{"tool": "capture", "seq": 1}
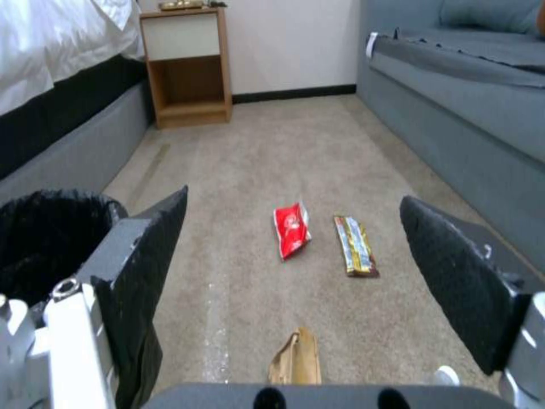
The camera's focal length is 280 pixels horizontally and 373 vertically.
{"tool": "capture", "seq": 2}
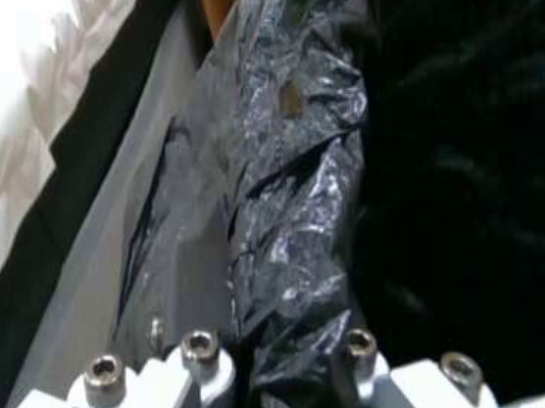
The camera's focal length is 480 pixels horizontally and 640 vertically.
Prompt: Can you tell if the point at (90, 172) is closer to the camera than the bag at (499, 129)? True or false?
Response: False.

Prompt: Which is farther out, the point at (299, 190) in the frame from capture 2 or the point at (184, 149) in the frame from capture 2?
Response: The point at (184, 149) in the frame from capture 2.

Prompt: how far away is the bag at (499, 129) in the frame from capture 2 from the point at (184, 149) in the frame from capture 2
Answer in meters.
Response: Roughly 0.121 m.

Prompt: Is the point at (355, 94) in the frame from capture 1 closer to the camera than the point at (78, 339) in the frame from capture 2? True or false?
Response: False.

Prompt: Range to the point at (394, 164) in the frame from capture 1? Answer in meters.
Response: Roughly 1.056 m.

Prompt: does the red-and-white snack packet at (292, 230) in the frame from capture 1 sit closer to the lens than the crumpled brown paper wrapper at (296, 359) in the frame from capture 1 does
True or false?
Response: False.

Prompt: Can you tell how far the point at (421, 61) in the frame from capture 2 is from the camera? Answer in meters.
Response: Roughly 0.173 m.

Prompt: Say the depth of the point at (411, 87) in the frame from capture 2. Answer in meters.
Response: Roughly 0.177 m.

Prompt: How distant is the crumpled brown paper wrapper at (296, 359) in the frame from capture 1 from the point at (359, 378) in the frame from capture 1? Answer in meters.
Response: Roughly 0.114 m.

